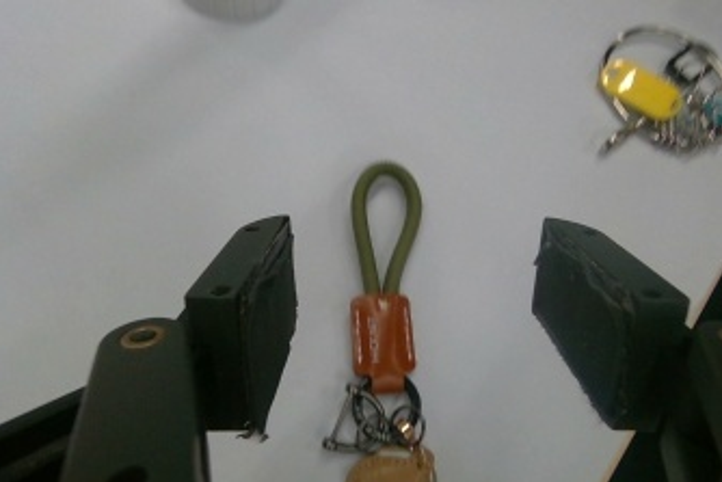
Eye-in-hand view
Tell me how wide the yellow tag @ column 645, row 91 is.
2.1 cm
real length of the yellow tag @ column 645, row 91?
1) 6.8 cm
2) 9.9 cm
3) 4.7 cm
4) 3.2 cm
3
